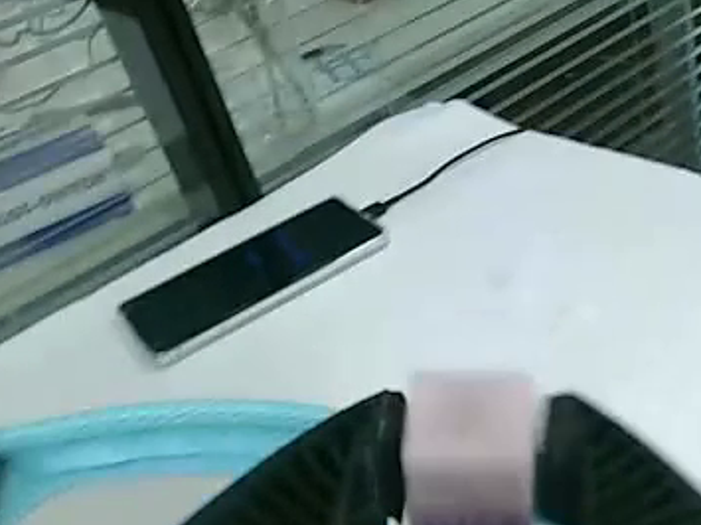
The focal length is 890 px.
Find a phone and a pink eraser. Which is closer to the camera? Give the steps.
Phone: pixel (251, 281), depth ≈ 55.7 cm
Pink eraser: pixel (470, 496), depth ≈ 12.4 cm
Depths: 12.4 < 55.7
Closer: pink eraser
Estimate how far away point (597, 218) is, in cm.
54.6
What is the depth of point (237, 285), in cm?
55.6
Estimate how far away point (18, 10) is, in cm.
60.9
